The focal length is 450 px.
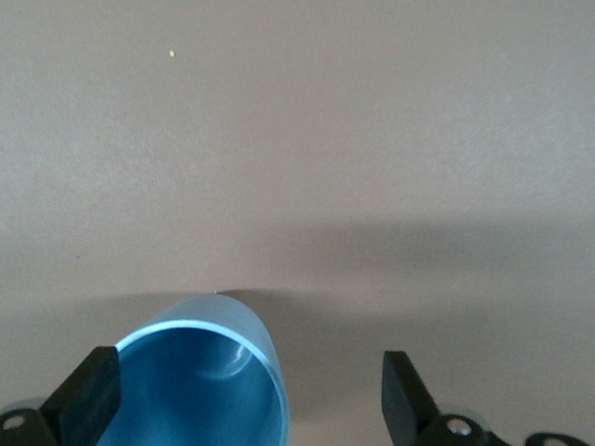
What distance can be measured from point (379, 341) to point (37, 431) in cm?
21.1

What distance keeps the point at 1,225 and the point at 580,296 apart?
1.180 ft

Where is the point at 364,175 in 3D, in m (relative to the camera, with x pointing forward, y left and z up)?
(0.275, -0.041, 0.029)

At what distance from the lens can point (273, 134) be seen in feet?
0.882

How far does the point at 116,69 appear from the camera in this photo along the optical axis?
258 mm

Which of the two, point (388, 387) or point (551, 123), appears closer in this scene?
point (388, 387)

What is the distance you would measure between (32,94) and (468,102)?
0.264 meters

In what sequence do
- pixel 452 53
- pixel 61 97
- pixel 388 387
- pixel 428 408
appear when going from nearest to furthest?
pixel 428 408 → pixel 388 387 → pixel 61 97 → pixel 452 53

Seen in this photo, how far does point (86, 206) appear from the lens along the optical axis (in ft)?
0.852

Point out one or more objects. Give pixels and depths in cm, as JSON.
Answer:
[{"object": "cup", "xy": [188, 406], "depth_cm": 23.9}]

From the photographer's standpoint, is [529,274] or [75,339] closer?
[75,339]

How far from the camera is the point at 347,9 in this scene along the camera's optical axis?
10.61 inches

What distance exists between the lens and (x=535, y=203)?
0.287 meters

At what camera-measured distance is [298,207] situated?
27.2 cm

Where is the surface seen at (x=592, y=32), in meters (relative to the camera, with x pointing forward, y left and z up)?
(0.286, -0.187, 0.121)

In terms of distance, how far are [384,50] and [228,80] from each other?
0.097 m

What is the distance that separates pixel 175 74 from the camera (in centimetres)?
26.1

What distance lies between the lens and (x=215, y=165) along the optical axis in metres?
0.266
